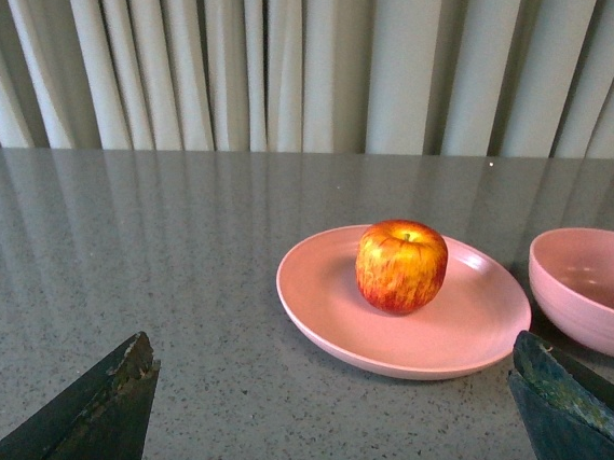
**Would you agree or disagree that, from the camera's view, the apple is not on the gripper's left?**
agree

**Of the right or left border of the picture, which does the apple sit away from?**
left

